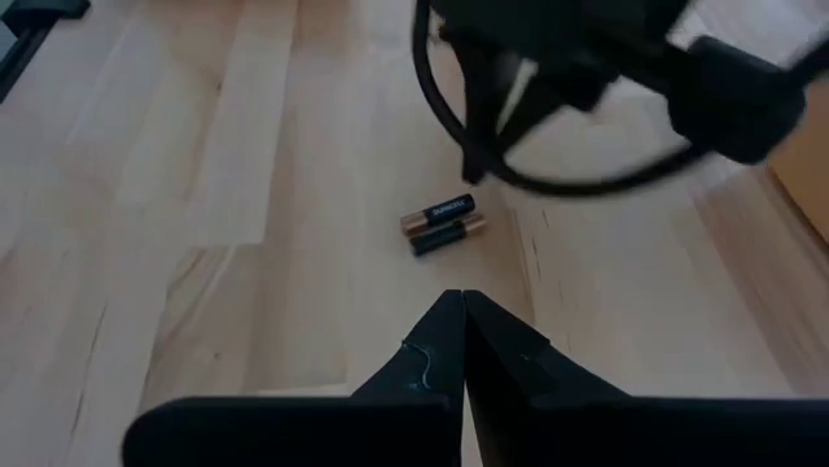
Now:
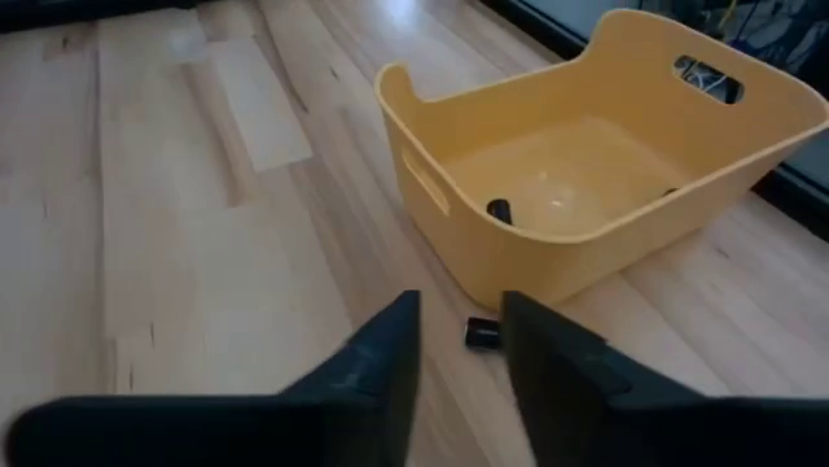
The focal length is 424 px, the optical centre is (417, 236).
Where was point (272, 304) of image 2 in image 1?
[644, 220]
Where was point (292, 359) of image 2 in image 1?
[669, 272]
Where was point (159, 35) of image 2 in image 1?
out of view
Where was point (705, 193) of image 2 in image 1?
out of view
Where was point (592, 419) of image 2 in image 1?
on the gripper
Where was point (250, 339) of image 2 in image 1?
[629, 244]
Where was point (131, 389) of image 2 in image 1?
[535, 253]
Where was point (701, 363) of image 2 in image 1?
out of view
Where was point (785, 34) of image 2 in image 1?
out of view
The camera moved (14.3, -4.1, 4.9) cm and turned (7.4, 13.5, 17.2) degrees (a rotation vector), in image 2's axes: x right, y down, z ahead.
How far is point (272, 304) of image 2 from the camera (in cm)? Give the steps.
In image 1: (644, 220)
Lens distortion: small
Corrected for the turn = (644, 220) rotated by (-7.4, -13.5, -17.2) degrees = (523, 227)
Shift in x = 523 − 272 = 251 px
Pixels from centre = 523 − 417 = 106 px
Depth = (focal length × move right − pixels from centre × move ahead) / shift = (424 × 14.3 − 106 × 4.9) / 251 = (6063.2 − 519.4) / 251 = 5543.8 / 251 = 22.1 cm
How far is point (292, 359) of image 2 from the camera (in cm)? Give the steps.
In image 1: (669, 272)
Lens distortion: small
Corrected for the turn = (669, 272) rotated by (-7.4, -13.5, -17.2) degrees = (558, 265)
Shift in x = 558 − 292 = 266 px
Pixels from centre = 558 − 417 = 141 px
Depth = (focal length × move right − pixels from centre × move ahead) / shift = (424 × 14.3 − 141 × 4.9) / 266 = (6063.2 − 690.9) / 266 = 5372.3 / 266 = 20.2 cm
